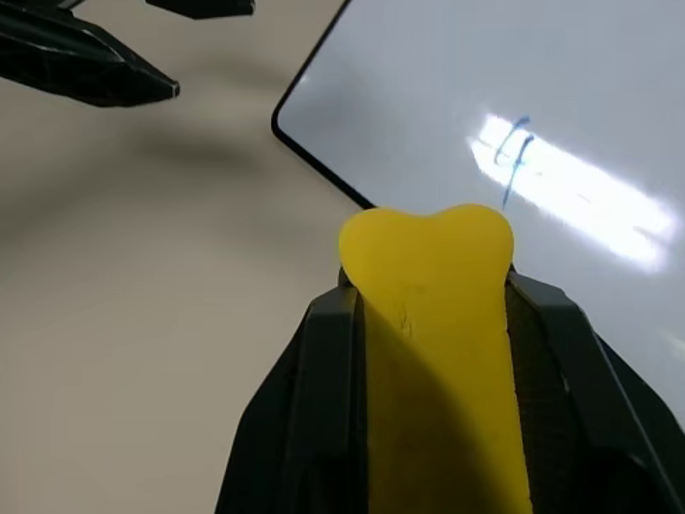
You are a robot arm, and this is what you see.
[request] Distance of point (445, 89) from the lens?
[reply] That's 9.6 in.
[request] What's the 3D distance point (252, 404) to point (445, 89)?
[reply] I'd say 8.1 in.
[request] I want to know how far point (517, 52) is from the camera.
[reply] Depth: 9.0 in.
[request] Out of point (401, 20) and point (252, 404), which one is the farther away?
[reply] Point (401, 20) is the more distant one.
[request] what depth is point (334, 140) at
[reply] Roughly 10.8 in.
[request] So how far away from us is point (526, 441) in this picture?
[reply] I'd say 3.2 in.
[request] What's the range from the camera to point (640, 434)?
[reply] I'd estimate 2.4 in.
[request] Distance, point (334, 140) to point (640, 434)?
[reply] approx 9.1 in
